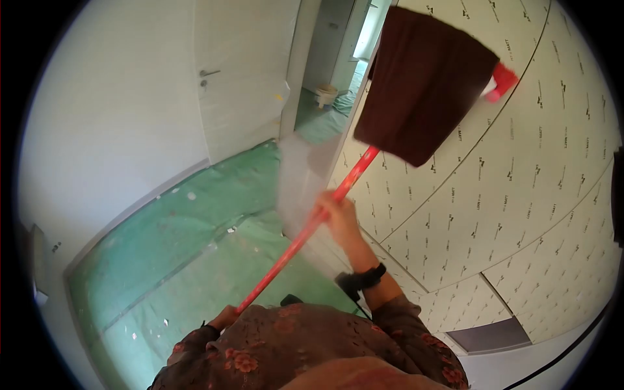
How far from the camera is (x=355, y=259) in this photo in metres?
0.387

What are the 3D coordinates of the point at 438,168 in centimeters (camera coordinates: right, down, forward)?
(35.0, -8.9, 52.7)

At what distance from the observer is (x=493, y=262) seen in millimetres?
479

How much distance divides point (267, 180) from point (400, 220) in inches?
54.70

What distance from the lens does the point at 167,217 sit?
1.366 m

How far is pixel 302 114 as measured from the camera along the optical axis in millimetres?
2543

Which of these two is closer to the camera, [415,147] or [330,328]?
[330,328]

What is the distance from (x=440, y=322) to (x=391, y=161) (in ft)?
3.122

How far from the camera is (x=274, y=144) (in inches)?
85.57

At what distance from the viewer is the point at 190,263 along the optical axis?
126.7cm

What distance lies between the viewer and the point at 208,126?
4.456 feet

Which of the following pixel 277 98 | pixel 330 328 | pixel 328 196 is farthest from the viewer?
pixel 277 98

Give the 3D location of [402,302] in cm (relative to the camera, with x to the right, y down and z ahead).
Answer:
(16.8, 21.7, 35.1)

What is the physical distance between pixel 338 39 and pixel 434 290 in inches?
118.35

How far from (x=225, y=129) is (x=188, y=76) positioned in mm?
606

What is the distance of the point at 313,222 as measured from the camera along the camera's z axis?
41.1 cm

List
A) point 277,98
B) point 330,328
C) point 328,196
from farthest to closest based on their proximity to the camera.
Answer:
1. point 277,98
2. point 328,196
3. point 330,328

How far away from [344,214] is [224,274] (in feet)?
4.280

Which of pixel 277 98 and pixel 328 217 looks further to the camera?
pixel 277 98

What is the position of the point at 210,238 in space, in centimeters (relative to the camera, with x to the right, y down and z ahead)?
(-90.1, 32.7, 141.0)

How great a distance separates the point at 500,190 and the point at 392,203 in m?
0.410

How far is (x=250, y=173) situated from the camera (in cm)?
181.6
